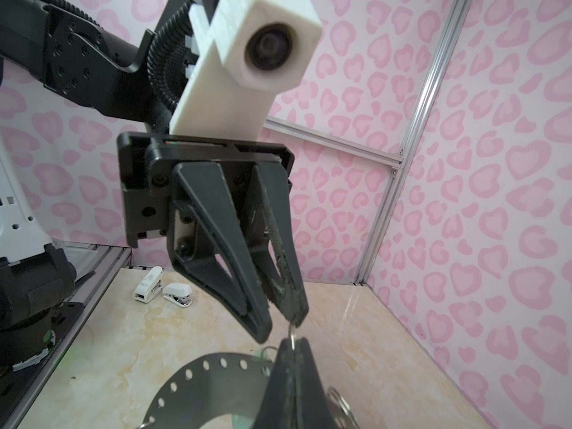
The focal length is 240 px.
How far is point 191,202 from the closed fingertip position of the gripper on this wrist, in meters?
0.077

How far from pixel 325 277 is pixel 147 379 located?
59.7 centimetres

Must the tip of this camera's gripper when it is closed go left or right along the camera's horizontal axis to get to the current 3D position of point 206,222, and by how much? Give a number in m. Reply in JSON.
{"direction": "left", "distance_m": 0.039}

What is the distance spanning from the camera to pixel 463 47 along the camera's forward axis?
63.5 centimetres

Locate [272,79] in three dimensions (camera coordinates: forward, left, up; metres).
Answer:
(0.111, 0.006, 0.058)

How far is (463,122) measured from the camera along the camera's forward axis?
0.604 m

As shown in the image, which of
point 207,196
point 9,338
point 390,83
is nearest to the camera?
point 207,196

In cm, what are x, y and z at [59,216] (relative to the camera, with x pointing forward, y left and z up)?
(58.9, 54.3, -0.5)

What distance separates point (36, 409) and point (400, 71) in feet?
3.131

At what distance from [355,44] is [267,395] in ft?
2.488

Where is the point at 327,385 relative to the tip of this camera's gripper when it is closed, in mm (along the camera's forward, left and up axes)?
(324, -70, -229)

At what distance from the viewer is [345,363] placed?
479mm

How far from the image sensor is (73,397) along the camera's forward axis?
12.54 inches

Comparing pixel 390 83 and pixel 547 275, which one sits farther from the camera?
pixel 390 83

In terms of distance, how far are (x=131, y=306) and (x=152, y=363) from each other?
0.136m

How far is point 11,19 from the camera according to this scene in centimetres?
19.4

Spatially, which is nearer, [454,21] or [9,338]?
[9,338]

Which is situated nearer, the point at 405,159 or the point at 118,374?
the point at 118,374

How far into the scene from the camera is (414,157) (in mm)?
736

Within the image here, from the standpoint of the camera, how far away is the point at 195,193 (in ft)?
0.358

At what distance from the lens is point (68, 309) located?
0.421m

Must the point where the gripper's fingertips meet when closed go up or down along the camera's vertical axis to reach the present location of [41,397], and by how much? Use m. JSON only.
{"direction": "down", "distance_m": 0.165}

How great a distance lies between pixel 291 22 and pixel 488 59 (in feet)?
2.421

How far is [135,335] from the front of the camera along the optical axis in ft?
1.383

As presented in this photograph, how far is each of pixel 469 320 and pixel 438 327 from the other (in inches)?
3.15

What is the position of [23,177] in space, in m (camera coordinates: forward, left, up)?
(0.549, 0.583, 0.076)

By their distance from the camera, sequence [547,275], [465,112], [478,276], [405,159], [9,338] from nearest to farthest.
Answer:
1. [9,338]
2. [547,275]
3. [478,276]
4. [465,112]
5. [405,159]
